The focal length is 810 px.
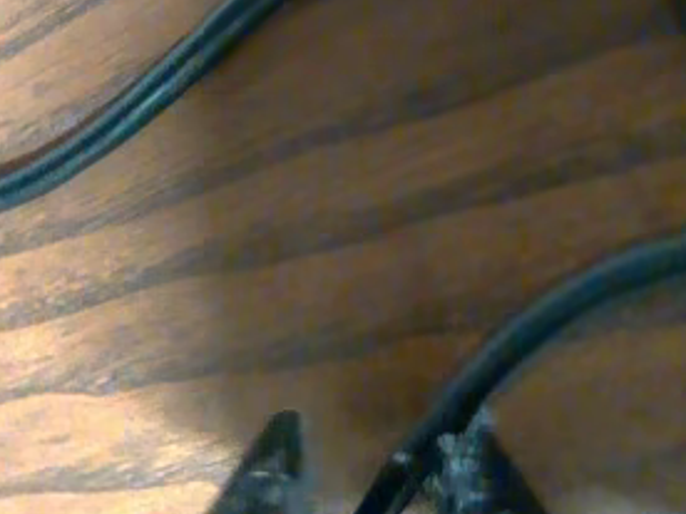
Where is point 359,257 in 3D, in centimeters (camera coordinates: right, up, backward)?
(0.2, 0.0, -9.9)

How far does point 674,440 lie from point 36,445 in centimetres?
9.0

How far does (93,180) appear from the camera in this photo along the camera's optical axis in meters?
0.110

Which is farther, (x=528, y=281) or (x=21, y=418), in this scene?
(x=21, y=418)

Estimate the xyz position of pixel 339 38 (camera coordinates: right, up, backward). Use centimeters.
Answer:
(0.0, 2.6, -9.3)

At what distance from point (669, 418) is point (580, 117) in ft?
0.115

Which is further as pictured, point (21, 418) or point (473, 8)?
point (21, 418)

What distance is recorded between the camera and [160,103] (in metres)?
0.103

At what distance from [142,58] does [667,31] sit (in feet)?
0.207

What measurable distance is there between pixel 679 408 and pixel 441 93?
4.4 cm

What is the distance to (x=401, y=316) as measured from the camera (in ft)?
0.325

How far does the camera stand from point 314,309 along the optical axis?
0.103 m

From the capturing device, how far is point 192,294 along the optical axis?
0.356 ft

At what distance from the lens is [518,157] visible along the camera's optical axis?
9.0 cm

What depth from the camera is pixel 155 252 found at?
109 mm

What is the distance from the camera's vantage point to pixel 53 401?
12.1 cm

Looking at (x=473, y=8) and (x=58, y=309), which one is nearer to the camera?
(x=473, y=8)

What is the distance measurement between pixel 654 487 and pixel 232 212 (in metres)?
0.060

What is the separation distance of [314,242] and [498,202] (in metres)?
0.023

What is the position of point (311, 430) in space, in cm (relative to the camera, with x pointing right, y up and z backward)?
(-0.4, -2.2, -10.7)

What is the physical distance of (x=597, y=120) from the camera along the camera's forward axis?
8.6cm
